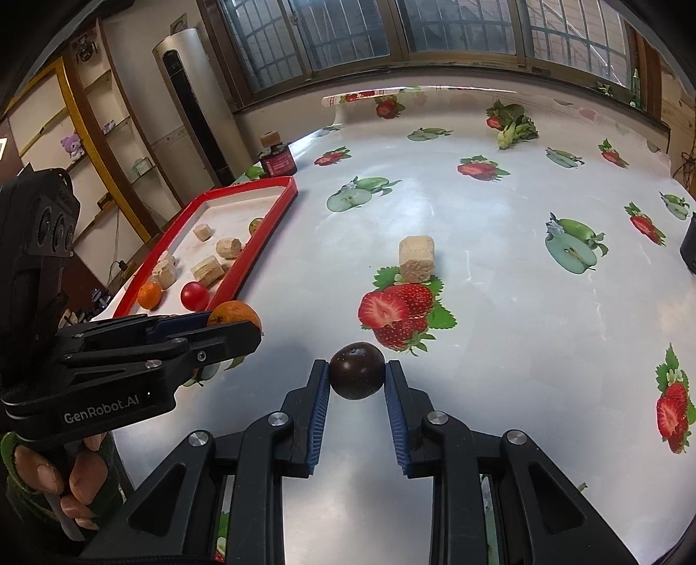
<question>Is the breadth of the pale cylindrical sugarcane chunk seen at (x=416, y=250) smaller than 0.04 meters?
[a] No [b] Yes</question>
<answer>b</answer>
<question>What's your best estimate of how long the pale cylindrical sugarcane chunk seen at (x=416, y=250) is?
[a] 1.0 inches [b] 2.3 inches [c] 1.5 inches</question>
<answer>c</answer>
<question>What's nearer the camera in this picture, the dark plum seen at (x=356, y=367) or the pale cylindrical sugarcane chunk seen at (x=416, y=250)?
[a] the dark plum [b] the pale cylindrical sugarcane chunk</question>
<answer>a</answer>
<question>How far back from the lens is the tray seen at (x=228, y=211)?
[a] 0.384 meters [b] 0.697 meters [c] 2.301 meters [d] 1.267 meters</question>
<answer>a</answer>
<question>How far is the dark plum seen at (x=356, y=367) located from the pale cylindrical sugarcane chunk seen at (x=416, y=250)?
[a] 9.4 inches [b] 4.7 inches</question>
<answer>b</answer>
